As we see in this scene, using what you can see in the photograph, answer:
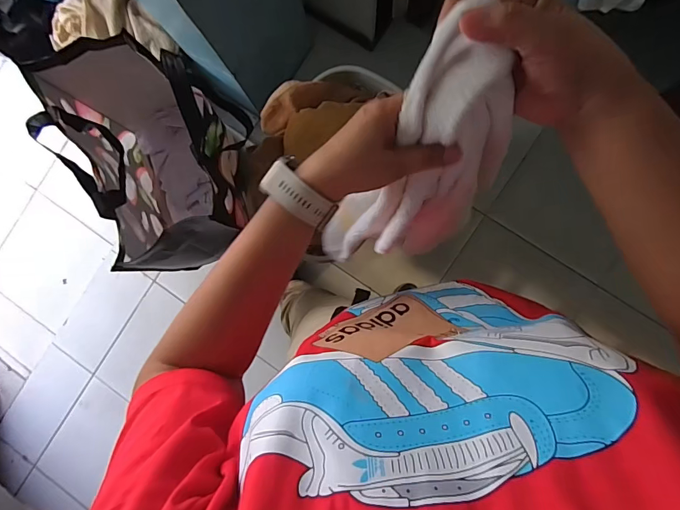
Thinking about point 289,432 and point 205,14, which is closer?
point 289,432

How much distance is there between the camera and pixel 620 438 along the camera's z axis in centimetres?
20.2

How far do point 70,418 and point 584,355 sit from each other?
1646 mm

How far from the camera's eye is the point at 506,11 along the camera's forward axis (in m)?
0.242

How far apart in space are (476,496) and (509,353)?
9.1 cm

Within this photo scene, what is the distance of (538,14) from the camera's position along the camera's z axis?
0.240m

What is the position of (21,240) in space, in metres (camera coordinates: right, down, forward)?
(-1.183, -0.054, 1.455)

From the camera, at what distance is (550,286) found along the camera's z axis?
50.61 inches

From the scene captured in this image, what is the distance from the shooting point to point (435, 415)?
0.238 metres

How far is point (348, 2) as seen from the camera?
104.8 centimetres

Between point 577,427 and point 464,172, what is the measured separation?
23.6 cm

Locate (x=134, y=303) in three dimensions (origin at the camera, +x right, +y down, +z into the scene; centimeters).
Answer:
(-75.7, 17.9, 146.1)

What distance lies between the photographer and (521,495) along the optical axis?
0.194m

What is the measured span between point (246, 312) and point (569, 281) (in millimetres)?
1188

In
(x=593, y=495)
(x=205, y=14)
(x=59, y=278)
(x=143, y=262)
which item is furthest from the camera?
(x=59, y=278)

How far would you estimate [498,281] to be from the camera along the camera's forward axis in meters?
1.312

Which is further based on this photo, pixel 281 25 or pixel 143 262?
pixel 281 25

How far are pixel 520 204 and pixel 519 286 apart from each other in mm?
257

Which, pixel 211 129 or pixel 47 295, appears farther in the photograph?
pixel 47 295

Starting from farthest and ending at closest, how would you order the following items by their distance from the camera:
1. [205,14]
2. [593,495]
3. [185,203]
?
[185,203], [205,14], [593,495]

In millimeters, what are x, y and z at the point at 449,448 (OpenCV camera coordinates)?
(58, 103, 220)

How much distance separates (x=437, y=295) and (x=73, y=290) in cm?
150.6

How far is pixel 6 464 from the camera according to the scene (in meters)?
1.340
